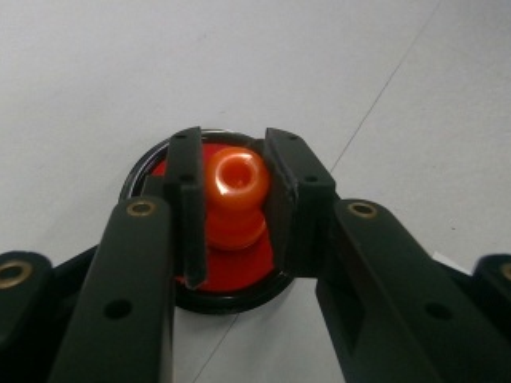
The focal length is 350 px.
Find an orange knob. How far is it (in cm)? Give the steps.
Position in the image: (235, 171)
Edges: (237, 147), (237, 248)
Size in pixels = 248 - 147 = 101 px
True size ≈ 3.0 cm
Distance from the camera = focal length * true size / size in pixels = 350 * 3.0 / 101 = 10.4 cm
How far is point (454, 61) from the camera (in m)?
0.18
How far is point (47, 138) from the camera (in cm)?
14.1
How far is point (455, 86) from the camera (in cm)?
17.3
